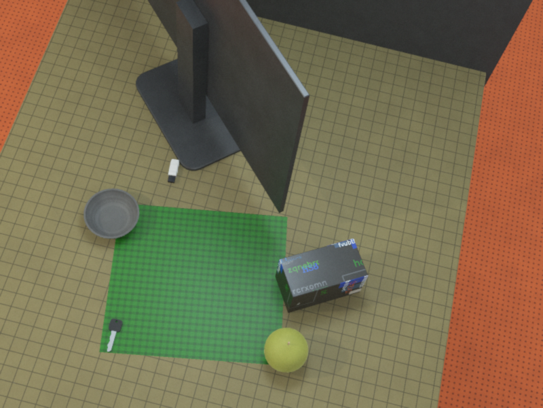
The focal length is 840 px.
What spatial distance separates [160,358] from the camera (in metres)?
1.30

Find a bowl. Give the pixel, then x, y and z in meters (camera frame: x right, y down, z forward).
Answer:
(111, 213), at (-0.267, 0.016, 1.394)

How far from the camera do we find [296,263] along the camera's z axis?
1304mm

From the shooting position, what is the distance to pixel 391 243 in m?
1.42

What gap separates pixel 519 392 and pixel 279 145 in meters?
1.36

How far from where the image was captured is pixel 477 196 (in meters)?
2.48

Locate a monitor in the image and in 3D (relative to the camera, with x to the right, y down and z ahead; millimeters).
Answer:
[235, 88], at (-55, -175, 1261)

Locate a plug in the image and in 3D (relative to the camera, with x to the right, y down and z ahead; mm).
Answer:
(173,171), at (-168, -56, 1431)

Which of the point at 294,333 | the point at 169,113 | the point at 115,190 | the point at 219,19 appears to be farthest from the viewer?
the point at 169,113

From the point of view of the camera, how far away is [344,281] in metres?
1.30

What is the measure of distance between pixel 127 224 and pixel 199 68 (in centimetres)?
28.3

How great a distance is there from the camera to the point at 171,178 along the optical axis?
4.685 ft

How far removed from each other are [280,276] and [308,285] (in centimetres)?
5.9

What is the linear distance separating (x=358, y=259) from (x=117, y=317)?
39.3 cm

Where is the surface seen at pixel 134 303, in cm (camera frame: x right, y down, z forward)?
(-21.8, 15.9, 133.4)

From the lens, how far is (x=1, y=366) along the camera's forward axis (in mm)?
1274

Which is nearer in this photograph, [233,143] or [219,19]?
[219,19]

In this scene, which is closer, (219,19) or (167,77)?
(219,19)

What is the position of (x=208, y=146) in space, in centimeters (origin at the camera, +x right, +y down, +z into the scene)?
(-11.1, -10.0, 145.8)

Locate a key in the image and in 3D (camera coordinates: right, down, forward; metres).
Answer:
[114, 330], at (-0.246, 0.197, 1.309)

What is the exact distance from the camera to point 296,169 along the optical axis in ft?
4.80
